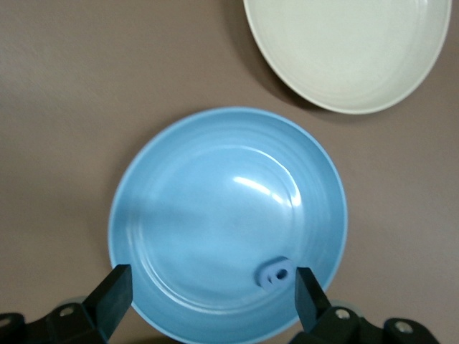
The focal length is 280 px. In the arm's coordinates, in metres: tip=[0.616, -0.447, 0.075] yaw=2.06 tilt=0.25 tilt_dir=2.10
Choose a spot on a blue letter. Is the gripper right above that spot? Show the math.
Blue letter: at (273, 272)
Where the gripper would land: (197, 240)
Gap right in the image: about 0.068 m
Gap up in the image: about -0.035 m
Image right, in the arm's axes = (cos(yaw), sin(yaw)) = (cos(2.06), sin(2.06)) = (-0.470, 0.883)
Image up, in the arm's axes = (-sin(yaw), cos(yaw)) = (-0.883, -0.470)
Move = gap right * image right + gap up * image up = 0.068 * (-0.470, 0.883) + (-0.035) * (-0.883, -0.470) = (-0.001, 0.076) m
New position = tip + move = (0.616, -0.447) + (-0.001, 0.076) = (0.615, -0.371) m
Distance to move = sqrt((-0.001)^2 + 0.076^2) = 0.076 m
Lined up (within 0.02 m)? 0.076 >= 0.02, so no
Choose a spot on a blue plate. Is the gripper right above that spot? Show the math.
Blue plate: at (179, 216)
Where the gripper would land: (197, 240)
Gap right in the image: about -0.015 m
Gap up in the image: about 0.023 m
Image right, in the arm's axes = (cos(yaw), sin(yaw)) = (cos(2.06), sin(2.06)) = (-0.470, 0.883)
Image up, in the arm's axes = (-sin(yaw), cos(yaw)) = (-0.883, -0.470)
Move = gap right * image right + gap up * image up = -0.015 * (-0.470, 0.883) + 0.023 * (-0.883, -0.470) = (-0.013, -0.024) m
New position = tip + move = (0.616, -0.447) + (-0.013, -0.024) = (0.603, -0.471) m
Distance to move = sqrt((-0.013)^2 + (-0.024)^2) = 0.027 m
Lined up (within 0.02 m)? 0.027 >= 0.02, so no
